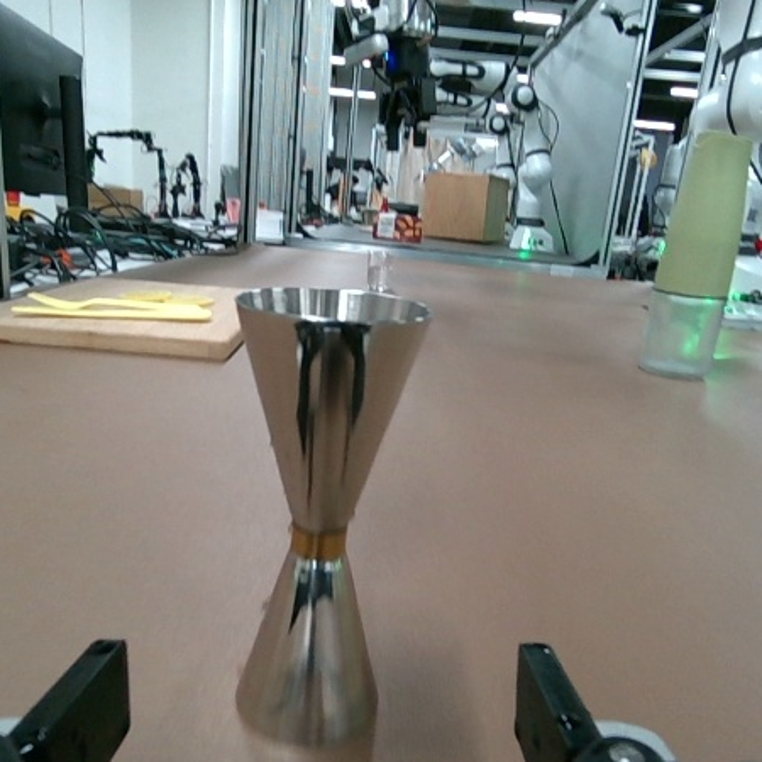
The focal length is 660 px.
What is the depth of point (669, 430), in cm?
48.4
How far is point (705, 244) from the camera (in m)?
0.623
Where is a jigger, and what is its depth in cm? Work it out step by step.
Position in the image: (325, 500)
Endpoints: (332, 290), (332, 745)
Apparent span = 745 - 290 = 455 px
True span ≈ 12.4 cm
Depth = focal length × true span / apparent span = 660 × 12.4 / 455 = 18.0 cm
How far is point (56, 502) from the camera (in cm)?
29.4
